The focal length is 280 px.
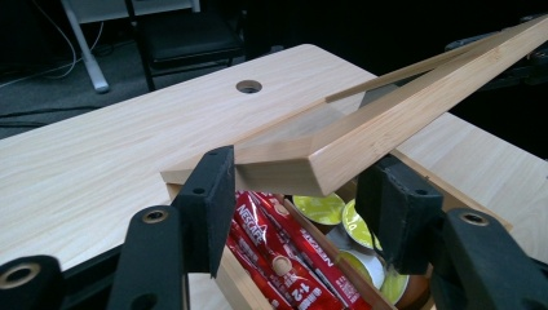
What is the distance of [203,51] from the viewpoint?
45.14 inches

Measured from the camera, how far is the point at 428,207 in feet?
0.23

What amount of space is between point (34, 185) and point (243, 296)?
12.56 inches

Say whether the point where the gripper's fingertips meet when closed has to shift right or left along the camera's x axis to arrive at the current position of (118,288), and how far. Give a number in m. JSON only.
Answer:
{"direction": "left", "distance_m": 0.036}

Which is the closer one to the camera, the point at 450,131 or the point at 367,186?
the point at 367,186

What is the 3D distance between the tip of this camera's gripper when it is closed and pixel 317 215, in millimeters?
146

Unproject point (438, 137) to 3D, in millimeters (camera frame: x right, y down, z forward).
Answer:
(270, -29, 458)

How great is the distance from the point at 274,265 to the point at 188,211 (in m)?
0.16

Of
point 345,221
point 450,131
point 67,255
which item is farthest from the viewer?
point 450,131

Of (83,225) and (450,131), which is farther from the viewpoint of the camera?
(450,131)

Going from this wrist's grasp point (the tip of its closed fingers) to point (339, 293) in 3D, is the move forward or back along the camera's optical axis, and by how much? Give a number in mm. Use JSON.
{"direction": "forward", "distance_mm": 95}

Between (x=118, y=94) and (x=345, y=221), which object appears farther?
(x=118, y=94)

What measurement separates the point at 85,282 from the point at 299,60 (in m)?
0.63

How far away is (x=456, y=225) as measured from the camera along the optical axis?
0.06 metres

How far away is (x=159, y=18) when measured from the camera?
1.30 metres

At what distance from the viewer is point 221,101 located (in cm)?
49.9

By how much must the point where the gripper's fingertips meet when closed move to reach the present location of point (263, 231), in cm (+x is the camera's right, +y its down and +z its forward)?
(-1.9, 5.5, 11.4)

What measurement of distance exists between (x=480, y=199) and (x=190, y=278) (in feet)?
1.23

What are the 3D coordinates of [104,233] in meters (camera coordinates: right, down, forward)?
(-0.186, 0.085, 0.305)

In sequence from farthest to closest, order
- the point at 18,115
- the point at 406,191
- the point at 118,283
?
the point at 18,115 > the point at 406,191 > the point at 118,283

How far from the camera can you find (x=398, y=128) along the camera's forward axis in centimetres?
9.5

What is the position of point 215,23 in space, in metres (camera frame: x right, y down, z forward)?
(-0.275, -0.613, 1.304)

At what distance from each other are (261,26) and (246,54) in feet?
1.83

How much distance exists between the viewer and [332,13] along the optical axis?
126.9 cm

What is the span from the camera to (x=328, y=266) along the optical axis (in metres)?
0.22

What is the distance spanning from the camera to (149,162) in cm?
38.4

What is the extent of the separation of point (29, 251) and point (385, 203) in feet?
1.18
